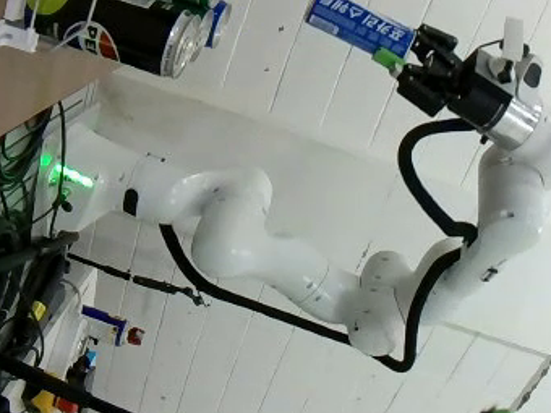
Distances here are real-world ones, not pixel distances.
Query: Give an estimate of the distance between the point at x=493, y=115 and the point at x=85, y=144.
Result: 0.682m
Query: distance the point at x=112, y=397 and the point at x=23, y=358
Result: 1.919m
Query: Is the camera closer to the point at x=85, y=144 than to the point at x=112, y=397?
Result: Yes
Query: Tell me whether the point at x=211, y=76 is closer to the camera than the point at x=493, y=115.
Result: No
Query: Quick one: the point at x=363, y=128 nearer the lens than the point at x=158, y=60?
Result: No
